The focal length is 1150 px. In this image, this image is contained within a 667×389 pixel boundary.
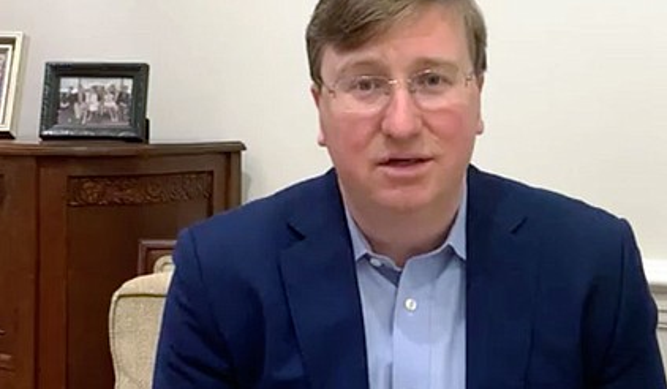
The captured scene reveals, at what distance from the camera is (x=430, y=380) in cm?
141

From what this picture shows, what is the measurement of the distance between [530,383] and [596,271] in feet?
0.53

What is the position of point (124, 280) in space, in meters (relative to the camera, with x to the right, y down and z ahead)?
(-0.38, 0.16, 2.08)

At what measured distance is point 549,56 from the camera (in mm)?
2063

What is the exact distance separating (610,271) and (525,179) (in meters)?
0.68

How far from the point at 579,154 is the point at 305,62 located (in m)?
0.57

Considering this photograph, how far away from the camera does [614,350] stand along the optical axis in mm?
1412

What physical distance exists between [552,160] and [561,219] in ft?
2.05

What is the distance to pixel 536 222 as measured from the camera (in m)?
1.47

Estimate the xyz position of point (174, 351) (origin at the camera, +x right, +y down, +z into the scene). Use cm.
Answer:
(-20, 20, 145)

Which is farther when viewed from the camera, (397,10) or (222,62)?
(222,62)

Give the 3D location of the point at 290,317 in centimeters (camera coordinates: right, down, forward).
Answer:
(-5, 15, 142)

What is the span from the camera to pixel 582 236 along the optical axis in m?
1.45

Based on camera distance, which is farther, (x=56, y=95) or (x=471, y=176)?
(x=56, y=95)

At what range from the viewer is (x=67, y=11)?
2541mm

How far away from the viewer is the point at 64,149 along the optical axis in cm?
196

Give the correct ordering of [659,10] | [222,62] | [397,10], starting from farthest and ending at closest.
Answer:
[222,62]
[659,10]
[397,10]

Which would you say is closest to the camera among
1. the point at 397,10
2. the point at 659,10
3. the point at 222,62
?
the point at 397,10

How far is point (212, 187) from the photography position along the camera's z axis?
2267 mm

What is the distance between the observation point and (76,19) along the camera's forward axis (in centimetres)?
253

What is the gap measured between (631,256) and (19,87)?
4.24 feet

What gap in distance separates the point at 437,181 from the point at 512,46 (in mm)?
797

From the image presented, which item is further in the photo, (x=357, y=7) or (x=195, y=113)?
(x=195, y=113)
